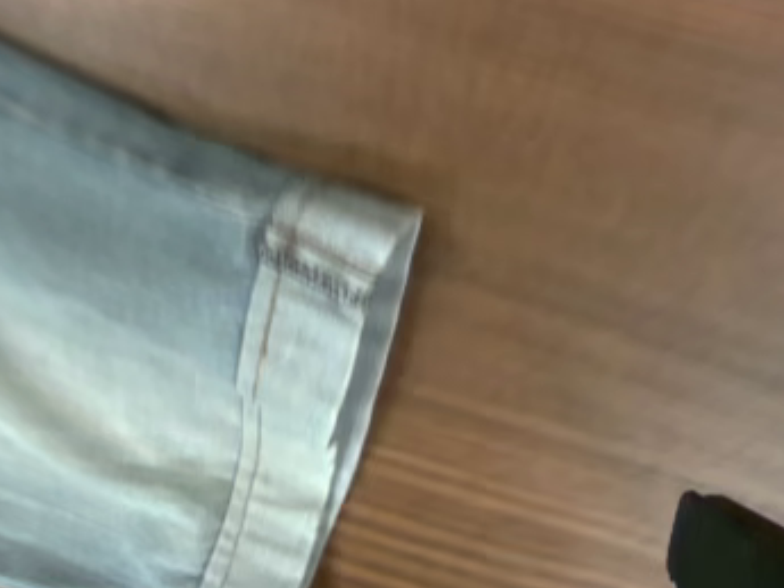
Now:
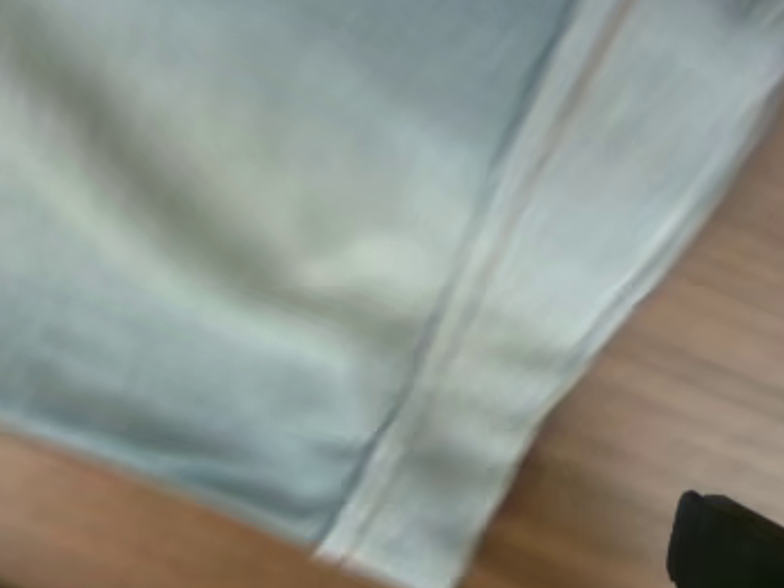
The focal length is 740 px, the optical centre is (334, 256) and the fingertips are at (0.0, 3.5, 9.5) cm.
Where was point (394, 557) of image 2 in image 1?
out of view
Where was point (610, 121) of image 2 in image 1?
[283, 361]
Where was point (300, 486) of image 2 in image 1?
out of view
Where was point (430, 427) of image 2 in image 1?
[239, 558]
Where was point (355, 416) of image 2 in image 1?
[187, 554]
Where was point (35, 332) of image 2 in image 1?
out of view
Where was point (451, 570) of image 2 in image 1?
out of view
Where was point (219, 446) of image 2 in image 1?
[100, 581]
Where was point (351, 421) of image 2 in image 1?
[184, 557]
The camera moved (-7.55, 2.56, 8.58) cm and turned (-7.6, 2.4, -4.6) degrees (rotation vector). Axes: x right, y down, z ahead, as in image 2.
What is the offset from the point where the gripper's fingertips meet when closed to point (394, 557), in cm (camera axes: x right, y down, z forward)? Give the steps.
Match in image 1: out of view, so can't triangulate
Depth ~ 18.2 cm
Right of the camera = (x - centre x) * depth / focal length = (394 - 334) * 18.2 / 740 = 1.5 cm
Down from the camera = (y - centre y) * depth / focal length = (557 - 256) * 18.2 / 740 = 7.4 cm
Offset = (right, down, depth) - fingertips = (1.5, 7.4, 18.2) - (0.0, 3.5, 9.5) = (1.5, 3.9, 8.7) cm
Between the fingers? no
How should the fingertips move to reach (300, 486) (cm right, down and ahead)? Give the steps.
Match in image 1: out of view, so can't triangulate
Depth ~ 18.9 cm
Right of the camera = (x - centre x) * depth / focal length = (300 - 334) * 18.9 / 740 = -0.9 cm
Down from the camera = (y - centre y) * depth / focal length = (486 - 256) * 18.9 / 740 = 5.9 cm
Offset = (right, down, depth) - fingertips = (-0.9, 5.9, 18.9) - (0.0, 3.5, 9.5) = (-0.9, 2.4, 9.4) cm
Between the fingers? no
